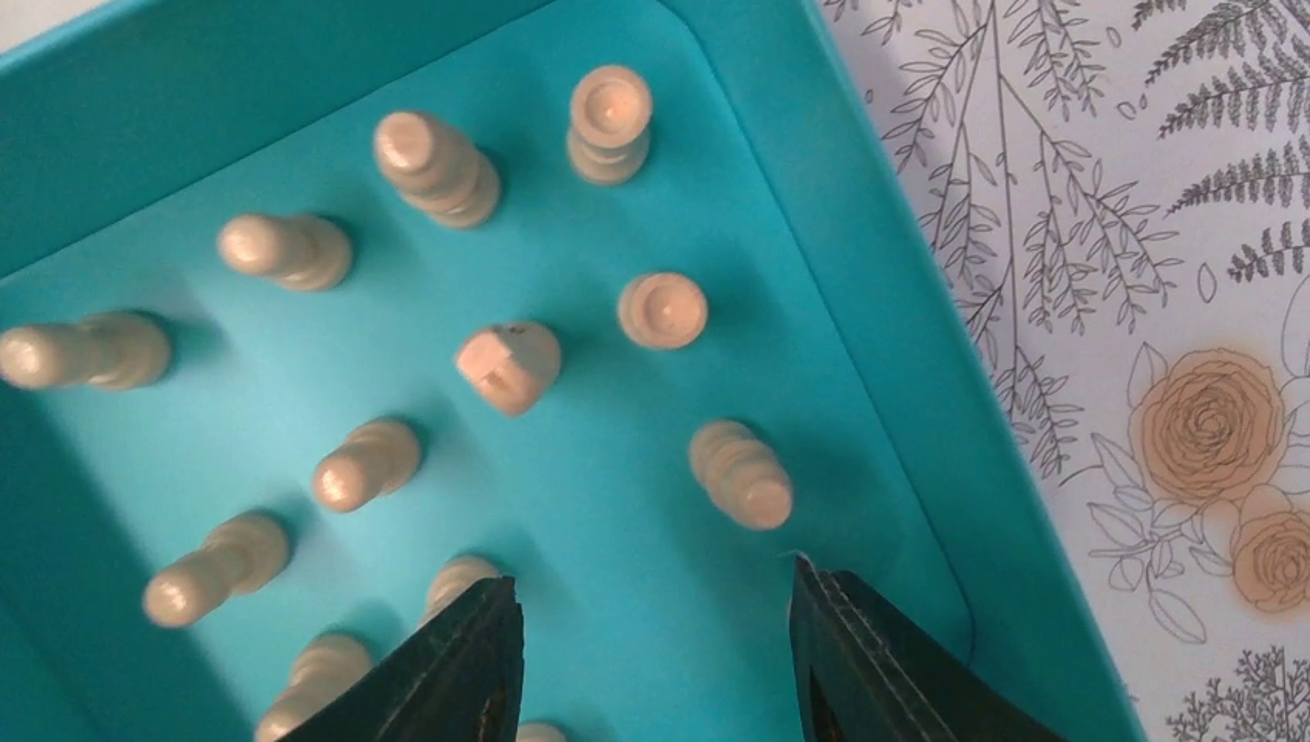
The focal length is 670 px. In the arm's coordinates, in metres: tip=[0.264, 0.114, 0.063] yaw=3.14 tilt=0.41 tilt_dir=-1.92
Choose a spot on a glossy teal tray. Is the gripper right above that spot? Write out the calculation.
Glossy teal tray: pixel (193, 108)
Spot straight below the gripper: (640, 514)
Error right in the picture ≈ -0.074 m
Error up in the picture ≈ 0.078 m
Picture right, in the arm's axes = (cos(yaw), sin(yaw)) = (cos(3.14), sin(3.14)) = (-1.000, 0.002)
Picture up, in the arm's axes = (-sin(yaw), cos(yaw)) = (-0.002, -1.000)
Move = error right × picture right + error up × picture up = -0.074 × (-1.000, 0.002) + 0.078 × (-0.002, -1.000) = (0.074, -0.078) m
Target = tip + move = (0.264, 0.114) + (0.074, -0.078) = (0.338, 0.036) m
Distance to move = √(0.074² + (-0.078)²) = 0.108 m
Lined up (within 0.02 m)? 0.108 ≥ 0.02, so no
